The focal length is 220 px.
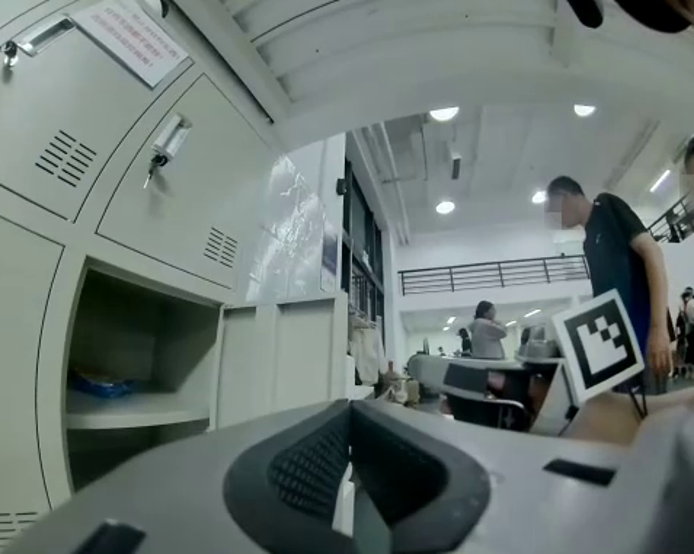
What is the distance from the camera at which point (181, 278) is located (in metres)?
0.305

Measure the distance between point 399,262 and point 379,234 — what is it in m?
1.261

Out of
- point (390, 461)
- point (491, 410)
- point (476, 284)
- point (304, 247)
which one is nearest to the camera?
point (390, 461)

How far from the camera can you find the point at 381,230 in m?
6.033

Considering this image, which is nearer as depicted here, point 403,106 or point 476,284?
point 403,106

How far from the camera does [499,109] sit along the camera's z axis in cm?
312.2

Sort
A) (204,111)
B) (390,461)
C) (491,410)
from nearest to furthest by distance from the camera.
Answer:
(390,461) → (491,410) → (204,111)

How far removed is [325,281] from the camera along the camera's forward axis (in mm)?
1817

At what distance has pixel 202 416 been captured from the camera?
0.329 meters

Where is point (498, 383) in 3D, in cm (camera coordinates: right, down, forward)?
(11.9, 8.2, 14.1)

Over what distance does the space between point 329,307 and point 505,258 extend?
6.989m

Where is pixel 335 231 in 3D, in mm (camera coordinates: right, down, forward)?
(-115, -447, 2155)

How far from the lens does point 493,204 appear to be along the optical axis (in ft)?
17.536

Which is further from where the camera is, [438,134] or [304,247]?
[438,134]

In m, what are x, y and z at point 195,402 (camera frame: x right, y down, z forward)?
(-0.338, 0.274, 0.387)

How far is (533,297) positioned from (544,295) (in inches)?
14.23

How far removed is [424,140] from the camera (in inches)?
156.72

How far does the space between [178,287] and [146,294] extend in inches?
16.29

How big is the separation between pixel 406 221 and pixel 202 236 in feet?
20.135

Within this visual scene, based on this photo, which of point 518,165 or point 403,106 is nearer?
point 403,106

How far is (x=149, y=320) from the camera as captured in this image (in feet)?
1.740

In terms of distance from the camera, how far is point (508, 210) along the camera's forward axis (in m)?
5.449

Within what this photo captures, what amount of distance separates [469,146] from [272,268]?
5.151 metres
